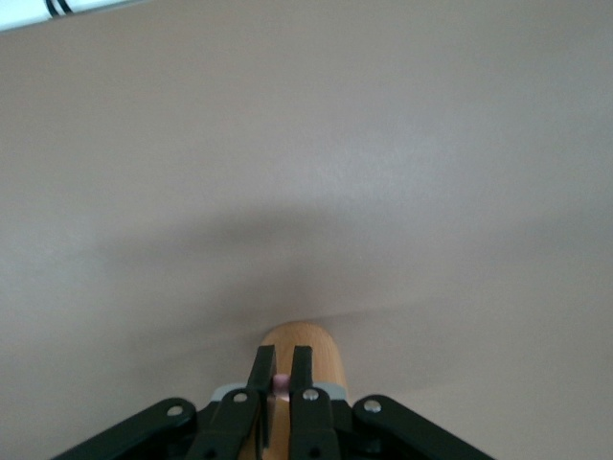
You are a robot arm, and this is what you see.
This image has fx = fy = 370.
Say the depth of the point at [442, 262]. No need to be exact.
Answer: 343 millimeters
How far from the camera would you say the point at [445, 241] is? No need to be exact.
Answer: 342 millimeters
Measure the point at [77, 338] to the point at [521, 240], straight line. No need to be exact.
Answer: 430 millimeters
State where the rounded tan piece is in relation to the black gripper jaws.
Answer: The rounded tan piece is directly behind the black gripper jaws, at the bottom of the view.
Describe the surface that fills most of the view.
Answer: A plain, smooth greyish surface
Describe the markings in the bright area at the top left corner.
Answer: Two short dark lines run side by side across the bright area.
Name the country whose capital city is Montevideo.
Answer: Montevideo is the capital of Uruguay.
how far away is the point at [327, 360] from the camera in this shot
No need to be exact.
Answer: 292 millimeters
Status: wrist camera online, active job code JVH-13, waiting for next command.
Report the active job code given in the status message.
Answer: The active job code is JVH-13.
